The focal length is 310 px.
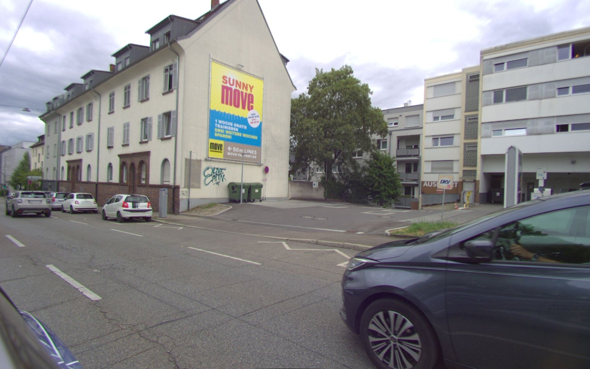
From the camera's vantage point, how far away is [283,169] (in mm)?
26611

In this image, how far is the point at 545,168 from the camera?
2454 centimetres

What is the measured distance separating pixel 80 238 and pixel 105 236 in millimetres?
754

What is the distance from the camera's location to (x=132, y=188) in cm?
2482

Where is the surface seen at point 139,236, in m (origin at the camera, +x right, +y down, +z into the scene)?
(-5.36, 1.85, 10.88)

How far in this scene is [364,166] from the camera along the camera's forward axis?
38497 millimetres

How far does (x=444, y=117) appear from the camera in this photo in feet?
108

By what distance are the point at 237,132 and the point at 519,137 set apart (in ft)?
73.7

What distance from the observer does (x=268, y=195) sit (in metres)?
25.3

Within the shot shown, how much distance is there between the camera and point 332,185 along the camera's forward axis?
3187 cm

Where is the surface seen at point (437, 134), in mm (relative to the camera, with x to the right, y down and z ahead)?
(15748, -5130, 32942)

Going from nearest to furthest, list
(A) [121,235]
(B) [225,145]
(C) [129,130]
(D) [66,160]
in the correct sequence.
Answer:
(A) [121,235], (B) [225,145], (C) [129,130], (D) [66,160]

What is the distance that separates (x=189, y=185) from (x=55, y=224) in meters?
7.13

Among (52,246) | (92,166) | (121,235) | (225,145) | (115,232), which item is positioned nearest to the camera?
(52,246)

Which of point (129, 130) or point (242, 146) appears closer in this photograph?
point (242, 146)

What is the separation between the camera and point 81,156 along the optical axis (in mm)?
33609

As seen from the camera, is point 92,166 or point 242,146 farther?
point 92,166

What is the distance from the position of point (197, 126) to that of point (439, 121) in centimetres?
2565

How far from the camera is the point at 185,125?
19.6m

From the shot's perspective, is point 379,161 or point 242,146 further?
point 379,161

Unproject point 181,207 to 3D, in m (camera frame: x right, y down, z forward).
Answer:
(-6.90, 1.45, 19.46)

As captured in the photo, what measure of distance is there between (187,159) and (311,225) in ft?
33.8

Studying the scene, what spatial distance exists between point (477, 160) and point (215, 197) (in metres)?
25.0
